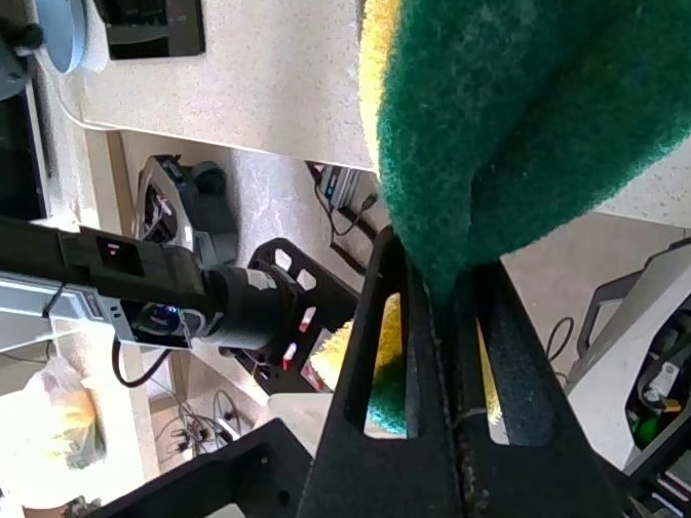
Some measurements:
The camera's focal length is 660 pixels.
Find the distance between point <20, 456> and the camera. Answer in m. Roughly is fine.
I'd say 1.59 metres.
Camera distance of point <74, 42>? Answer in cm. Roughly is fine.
105 centimetres or so.
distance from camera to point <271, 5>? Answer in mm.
It's about 640 millimetres away.
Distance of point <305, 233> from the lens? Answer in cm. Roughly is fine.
Approximately 223 centimetres.
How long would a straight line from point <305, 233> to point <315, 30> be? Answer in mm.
Somewhere around 1640 millimetres.
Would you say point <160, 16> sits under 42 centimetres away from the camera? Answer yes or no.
No
